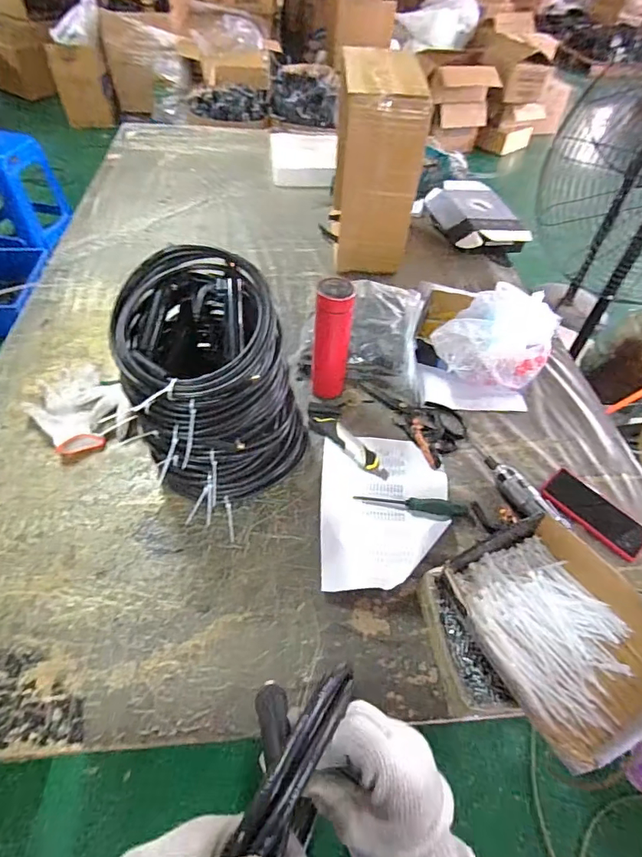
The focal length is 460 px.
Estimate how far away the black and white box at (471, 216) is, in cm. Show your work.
Edges: (445, 181), (507, 253)
Actual size ~ 27.9 cm
Apparent size = sqrt((507 - 445)**2 + (253 - 181)**2) = 95 px
Distance = focal length * actual size / apparent size = 460 * 27.9 / 95 = 135.1 cm
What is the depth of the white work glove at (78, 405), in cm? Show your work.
Edges: (43, 433), (121, 384)
Actual size ~ 17.0 cm
Apparent size = sqrt((121 - 43)**2 + (433 - 384)**2) = 92 px
Distance = focal length * actual size / apparent size = 460 * 17.0 / 92 = 85.0 cm
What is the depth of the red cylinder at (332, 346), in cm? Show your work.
Edges: (338, 277), (324, 399)
Actual size ~ 22.4 cm
Apparent size = sqrt((338 - 324)**2 + (399 - 277)**2) = 123 px
Distance = focal length * actual size / apparent size = 460 * 22.4 / 123 = 83.8 cm
